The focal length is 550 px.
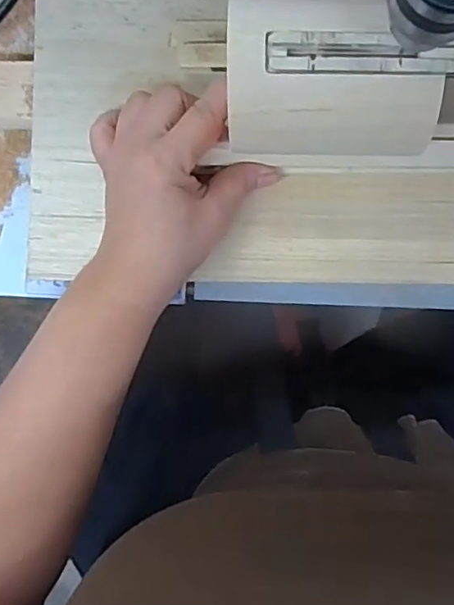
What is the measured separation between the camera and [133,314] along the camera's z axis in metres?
0.28

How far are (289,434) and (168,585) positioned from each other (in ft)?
0.57

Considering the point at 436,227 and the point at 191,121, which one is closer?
the point at 191,121

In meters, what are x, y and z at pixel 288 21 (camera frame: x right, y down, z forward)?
(0.029, -0.128, 0.235)

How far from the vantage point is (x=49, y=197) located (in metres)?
0.34

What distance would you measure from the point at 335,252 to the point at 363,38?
127 millimetres

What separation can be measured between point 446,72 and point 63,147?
223 mm

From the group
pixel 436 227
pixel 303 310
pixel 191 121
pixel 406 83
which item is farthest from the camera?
pixel 303 310

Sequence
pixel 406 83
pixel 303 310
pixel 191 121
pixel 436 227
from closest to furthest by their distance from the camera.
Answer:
pixel 406 83 < pixel 191 121 < pixel 436 227 < pixel 303 310

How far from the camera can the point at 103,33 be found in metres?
0.33

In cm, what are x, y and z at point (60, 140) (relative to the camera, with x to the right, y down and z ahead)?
(-9.9, -10.0, 33.4)

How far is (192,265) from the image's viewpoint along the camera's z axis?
298mm

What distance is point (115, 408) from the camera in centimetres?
30.1

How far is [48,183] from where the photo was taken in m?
0.34

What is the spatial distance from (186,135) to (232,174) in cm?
4.2

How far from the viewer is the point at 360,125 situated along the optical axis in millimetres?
247

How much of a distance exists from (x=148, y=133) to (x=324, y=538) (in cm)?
20.5

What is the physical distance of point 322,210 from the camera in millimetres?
320

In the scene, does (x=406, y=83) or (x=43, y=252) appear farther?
(x=43, y=252)

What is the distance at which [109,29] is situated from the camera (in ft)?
1.07

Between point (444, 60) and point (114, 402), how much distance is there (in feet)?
0.76

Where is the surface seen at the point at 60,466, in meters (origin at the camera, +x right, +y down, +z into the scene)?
(-0.078, 0.076, 0.281)
